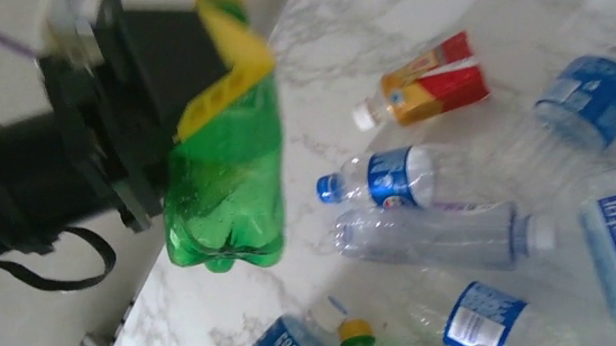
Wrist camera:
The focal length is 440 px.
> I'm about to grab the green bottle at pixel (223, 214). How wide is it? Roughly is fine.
roughly 5 cm
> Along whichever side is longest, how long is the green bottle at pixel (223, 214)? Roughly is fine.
roughly 8 cm
